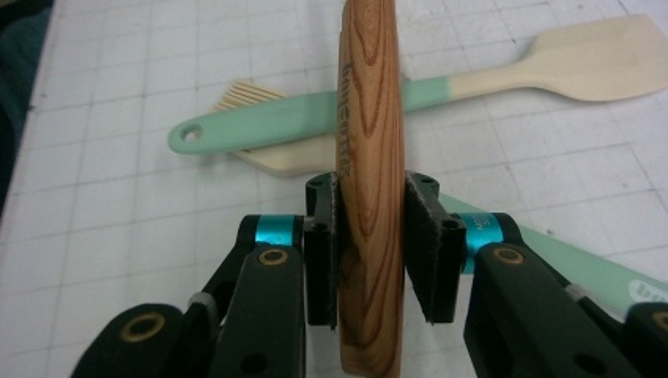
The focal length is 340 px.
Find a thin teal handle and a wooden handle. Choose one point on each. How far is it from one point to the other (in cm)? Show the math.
Thin teal handle: pixel (619, 287), depth ≈ 10.3 cm
Wooden handle: pixel (369, 136), depth ≈ 8.6 cm
Difference in the image plane ≈ 8.9 cm
Depth difference = 10.3 - 8.6 = 1.7 cm
Distance = sqrt(difference in the image plane^2 + depth difference^2) = sqrt(8.9^2 + 1.7^2) = 9.1 cm
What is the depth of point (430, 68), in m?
0.148
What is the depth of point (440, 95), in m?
0.130
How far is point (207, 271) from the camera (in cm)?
11.8
